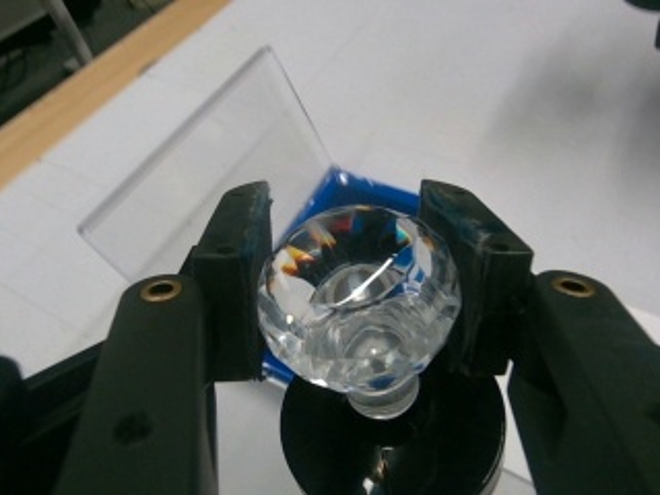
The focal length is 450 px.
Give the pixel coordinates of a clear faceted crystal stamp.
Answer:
(357,295)

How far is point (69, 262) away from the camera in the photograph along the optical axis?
0.916 feet

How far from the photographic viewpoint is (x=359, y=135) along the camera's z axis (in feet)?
1.076

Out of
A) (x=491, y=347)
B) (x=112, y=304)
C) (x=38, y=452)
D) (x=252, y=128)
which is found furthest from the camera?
(x=112, y=304)

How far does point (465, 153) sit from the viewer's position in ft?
1.010

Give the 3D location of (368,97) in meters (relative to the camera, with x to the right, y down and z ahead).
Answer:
(0.030, -0.117, 0.352)

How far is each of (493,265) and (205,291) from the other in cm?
5.2

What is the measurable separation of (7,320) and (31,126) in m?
0.223

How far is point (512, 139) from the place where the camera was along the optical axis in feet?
1.024

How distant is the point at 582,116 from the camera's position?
1.051 ft

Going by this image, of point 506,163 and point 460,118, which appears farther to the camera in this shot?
point 460,118

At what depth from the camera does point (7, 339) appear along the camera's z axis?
250 mm

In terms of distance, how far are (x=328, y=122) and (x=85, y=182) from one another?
18.4 cm

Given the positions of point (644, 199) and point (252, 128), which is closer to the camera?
point (252, 128)

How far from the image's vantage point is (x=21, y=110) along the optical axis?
4.882 feet

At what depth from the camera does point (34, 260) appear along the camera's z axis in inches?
11.11

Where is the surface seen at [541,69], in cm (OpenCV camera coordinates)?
(16.8, -14.2, 35.7)
